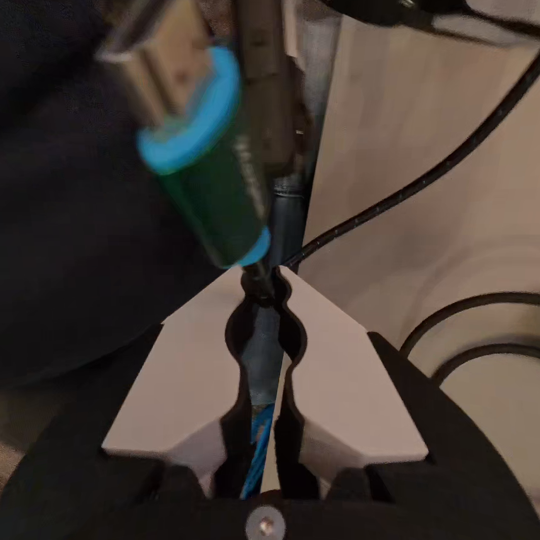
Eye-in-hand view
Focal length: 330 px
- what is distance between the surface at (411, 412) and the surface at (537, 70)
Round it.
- 0.17 metres.
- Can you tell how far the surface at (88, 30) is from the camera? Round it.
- 0.24 metres.
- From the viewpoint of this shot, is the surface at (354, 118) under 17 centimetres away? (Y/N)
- N.
